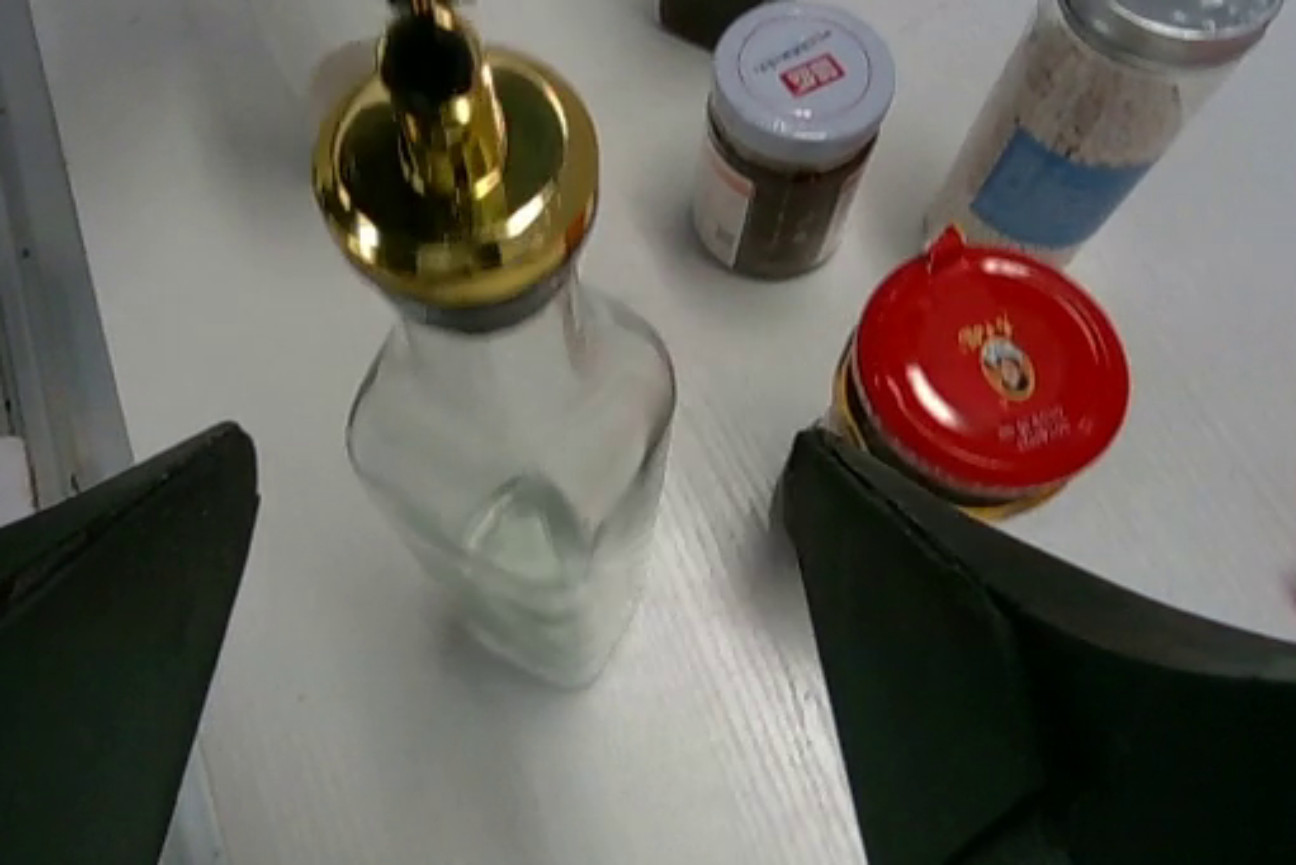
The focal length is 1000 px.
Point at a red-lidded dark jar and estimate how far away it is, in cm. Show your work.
Location: (982, 381)
Edges: (867, 302), (1105, 448)
Span in the image = √((1105 − 867)² + (448 − 302)²) = 279 px
Actual span ≈ 6.4 cm
Distance = focal length × actual span / span in the image = 1000 × 6.4 / 279 = 22.9 cm
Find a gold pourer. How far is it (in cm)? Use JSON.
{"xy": [457, 158], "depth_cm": 10.4}
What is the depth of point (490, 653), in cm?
34.4
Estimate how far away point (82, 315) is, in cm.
41.1
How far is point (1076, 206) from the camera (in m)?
0.336
